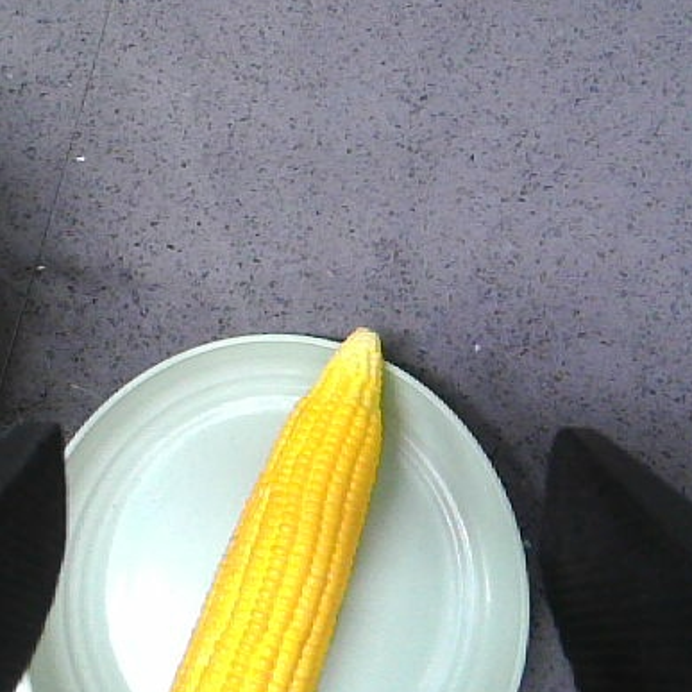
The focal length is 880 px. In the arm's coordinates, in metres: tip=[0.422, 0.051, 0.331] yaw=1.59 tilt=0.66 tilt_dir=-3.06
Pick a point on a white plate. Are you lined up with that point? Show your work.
White plate: pixel (163, 465)
Where the gripper would land if it went straight down: (321, 514)
Error right in the picture ~ -0.068 m
Error up in the picture ~ 0.019 m
Picture right, in the arm's axes = (cos(yaw), sin(yaw)) = (cos(1.59), sin(1.59)) = (-0.019, 1.000)
Picture up, in the arm's axes = (-sin(yaw), cos(yaw)) = (-1.000, -0.019)
Move = error right * picture right + error up * picture up = -0.068 * (-0.019, 1.000) + 0.019 * (-1.000, -0.019) = (-0.018, -0.068) m
Goal = tip + move = (0.422, 0.051) + (-0.018, -0.068) = (0.404, -0.017) m
Length of the move = sqrt((-0.018)**2 + (-0.068)**2) = 0.070 m
Lined up (within 0.02 m)? 0.070 >= 0.02, so no
